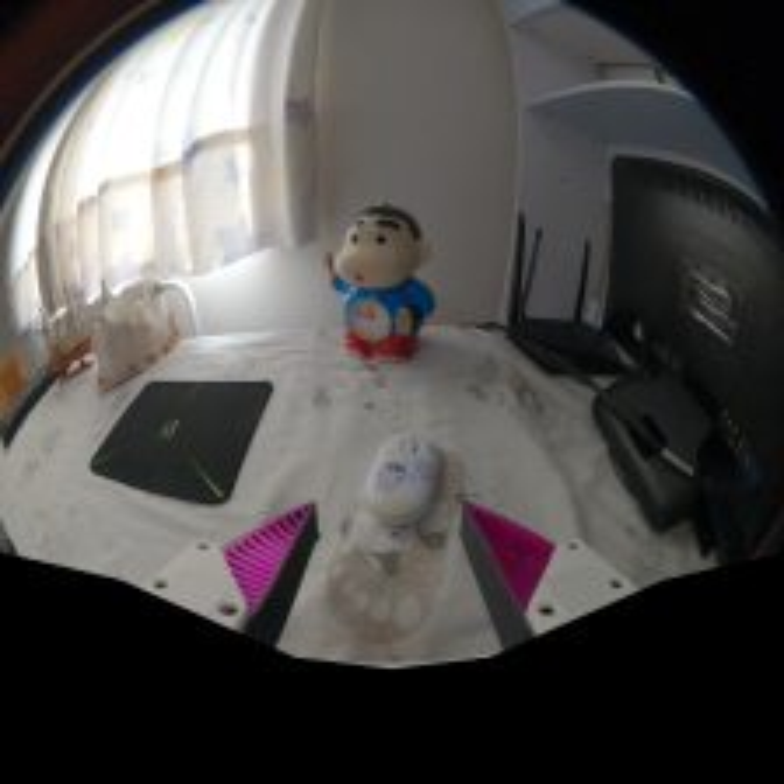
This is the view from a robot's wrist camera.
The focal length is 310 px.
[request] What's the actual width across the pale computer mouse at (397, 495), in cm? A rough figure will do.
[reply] 7 cm.
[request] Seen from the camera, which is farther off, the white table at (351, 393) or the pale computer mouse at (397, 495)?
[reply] The white table.
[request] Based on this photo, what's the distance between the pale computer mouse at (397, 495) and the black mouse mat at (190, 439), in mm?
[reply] 256 mm.
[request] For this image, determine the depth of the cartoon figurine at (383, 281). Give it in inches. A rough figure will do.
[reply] 15 in.
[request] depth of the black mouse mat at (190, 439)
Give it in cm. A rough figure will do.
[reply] 31 cm.
